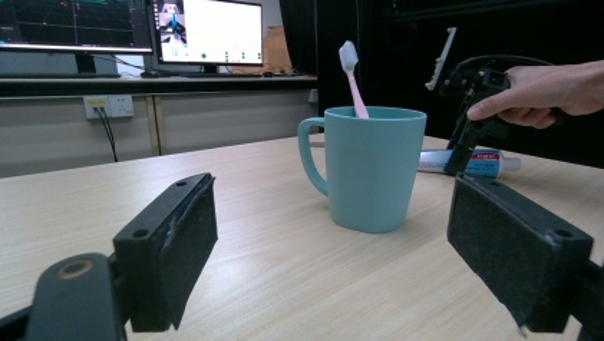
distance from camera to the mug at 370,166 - 25 cm
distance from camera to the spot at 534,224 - 7 cm
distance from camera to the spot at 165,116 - 139 cm
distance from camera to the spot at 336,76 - 145 cm
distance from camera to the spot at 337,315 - 18 cm
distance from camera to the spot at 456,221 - 10 cm
